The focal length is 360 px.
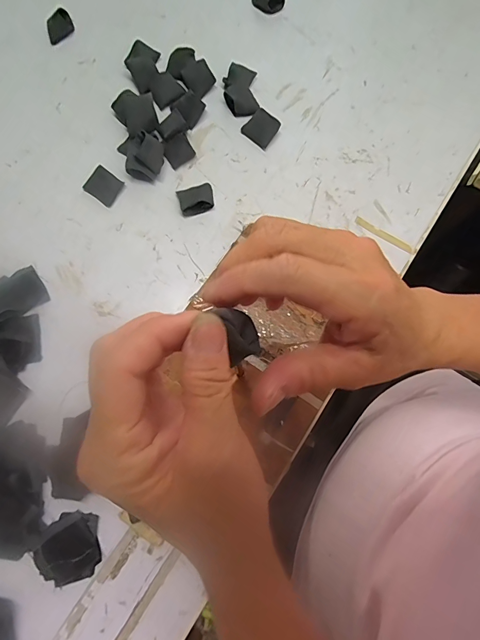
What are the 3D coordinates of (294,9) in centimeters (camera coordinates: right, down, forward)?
(7.8, -44.4, 51.2)

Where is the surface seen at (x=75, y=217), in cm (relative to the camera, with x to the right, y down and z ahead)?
(-20.0, -12.5, 43.7)

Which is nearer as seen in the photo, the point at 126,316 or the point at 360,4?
the point at 126,316

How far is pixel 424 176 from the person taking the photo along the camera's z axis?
448mm

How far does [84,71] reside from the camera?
1.611 feet

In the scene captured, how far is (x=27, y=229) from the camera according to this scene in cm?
43.5

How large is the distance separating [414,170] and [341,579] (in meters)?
0.45

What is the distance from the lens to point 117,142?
45.9 cm

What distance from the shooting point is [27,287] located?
40.6 cm

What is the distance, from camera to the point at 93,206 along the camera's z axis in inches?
17.35

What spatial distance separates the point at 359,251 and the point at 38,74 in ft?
1.84

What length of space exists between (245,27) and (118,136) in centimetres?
24.3

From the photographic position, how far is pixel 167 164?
1.489 ft

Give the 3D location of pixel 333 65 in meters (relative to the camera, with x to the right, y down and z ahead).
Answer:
(0.128, -0.349, 0.493)

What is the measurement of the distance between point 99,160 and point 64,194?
62mm

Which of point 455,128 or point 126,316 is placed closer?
point 126,316

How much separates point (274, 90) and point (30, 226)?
14.26 inches

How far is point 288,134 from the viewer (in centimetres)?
46.6

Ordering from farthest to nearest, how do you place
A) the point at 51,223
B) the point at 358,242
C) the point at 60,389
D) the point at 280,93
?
the point at 280,93 > the point at 51,223 > the point at 60,389 > the point at 358,242

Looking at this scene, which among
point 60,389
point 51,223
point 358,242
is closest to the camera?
point 358,242

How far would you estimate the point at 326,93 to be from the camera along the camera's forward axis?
482mm

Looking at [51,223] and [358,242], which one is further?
[51,223]

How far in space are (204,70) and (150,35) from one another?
131 millimetres
